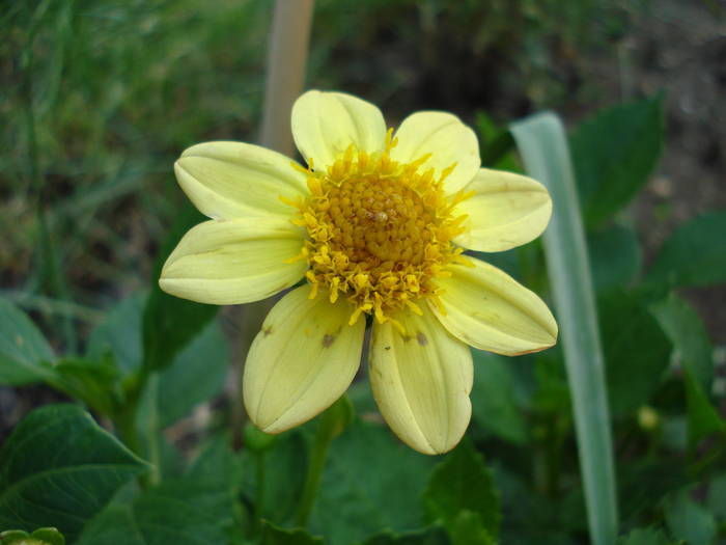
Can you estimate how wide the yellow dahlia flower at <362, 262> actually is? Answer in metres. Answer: 0.08 metres
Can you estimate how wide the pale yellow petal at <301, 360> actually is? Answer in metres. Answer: 0.02 metres
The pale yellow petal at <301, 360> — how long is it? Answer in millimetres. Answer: 29 millimetres
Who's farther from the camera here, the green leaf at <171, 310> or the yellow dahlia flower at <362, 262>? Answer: the green leaf
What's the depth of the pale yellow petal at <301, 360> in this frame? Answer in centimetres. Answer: 20 centimetres
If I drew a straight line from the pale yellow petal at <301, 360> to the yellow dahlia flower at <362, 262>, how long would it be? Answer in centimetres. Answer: 2 centimetres
